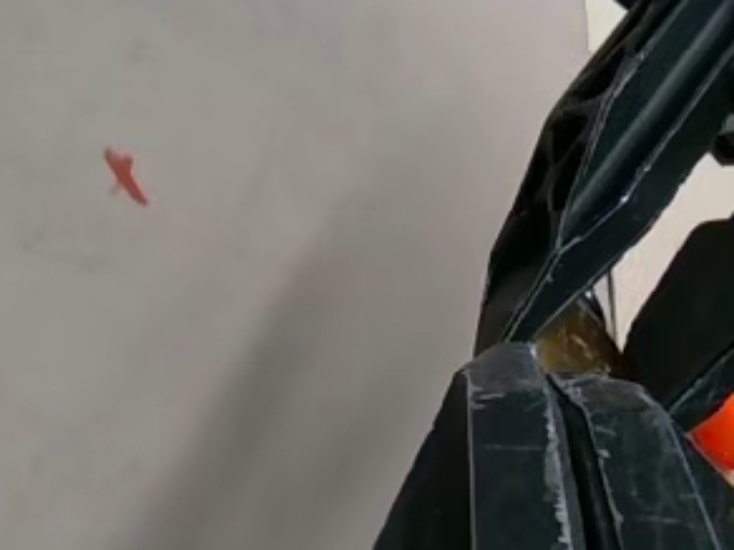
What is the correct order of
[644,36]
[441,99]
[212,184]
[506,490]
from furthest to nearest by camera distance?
[441,99], [212,184], [644,36], [506,490]

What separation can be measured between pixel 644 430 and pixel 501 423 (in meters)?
0.011

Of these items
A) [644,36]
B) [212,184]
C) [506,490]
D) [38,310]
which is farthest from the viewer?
[212,184]

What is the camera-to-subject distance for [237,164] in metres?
0.272

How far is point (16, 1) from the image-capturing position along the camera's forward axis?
0.790 ft

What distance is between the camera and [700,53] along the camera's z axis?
14.2 cm

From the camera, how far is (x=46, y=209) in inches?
9.02

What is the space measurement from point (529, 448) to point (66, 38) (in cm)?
20.6

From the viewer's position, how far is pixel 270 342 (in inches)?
10.25

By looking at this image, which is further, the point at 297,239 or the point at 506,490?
the point at 297,239

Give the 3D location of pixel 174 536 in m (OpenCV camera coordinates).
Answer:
(-0.042, 0.059, 0.225)

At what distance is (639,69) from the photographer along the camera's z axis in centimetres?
13.8

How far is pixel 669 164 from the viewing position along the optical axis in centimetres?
13.9

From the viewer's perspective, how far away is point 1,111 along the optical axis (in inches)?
9.02

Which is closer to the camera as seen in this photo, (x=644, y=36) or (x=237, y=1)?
(x=644, y=36)

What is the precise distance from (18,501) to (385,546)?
15.3cm

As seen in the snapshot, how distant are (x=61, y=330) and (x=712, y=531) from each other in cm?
18.0

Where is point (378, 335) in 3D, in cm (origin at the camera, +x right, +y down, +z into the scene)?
(0.4, 1.8, 28.8)

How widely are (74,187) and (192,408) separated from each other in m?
0.058

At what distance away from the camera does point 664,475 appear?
0.232 feet

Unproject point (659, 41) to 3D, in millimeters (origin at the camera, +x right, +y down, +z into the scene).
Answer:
(42, -33, 139)

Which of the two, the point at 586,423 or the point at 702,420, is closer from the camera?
the point at 586,423

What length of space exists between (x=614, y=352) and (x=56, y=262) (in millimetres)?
132
